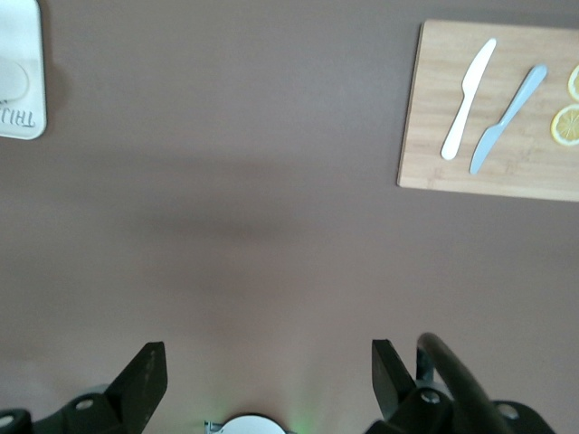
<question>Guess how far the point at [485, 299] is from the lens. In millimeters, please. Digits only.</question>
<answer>610</answer>
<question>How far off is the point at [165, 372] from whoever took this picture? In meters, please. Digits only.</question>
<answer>0.147</answer>
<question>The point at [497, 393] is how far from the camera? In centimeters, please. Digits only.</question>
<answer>66.0</answer>
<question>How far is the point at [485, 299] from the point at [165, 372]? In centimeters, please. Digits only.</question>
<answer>61.3</answer>
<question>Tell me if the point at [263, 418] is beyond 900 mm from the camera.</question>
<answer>no</answer>
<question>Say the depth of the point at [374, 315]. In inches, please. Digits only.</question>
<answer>24.6</answer>
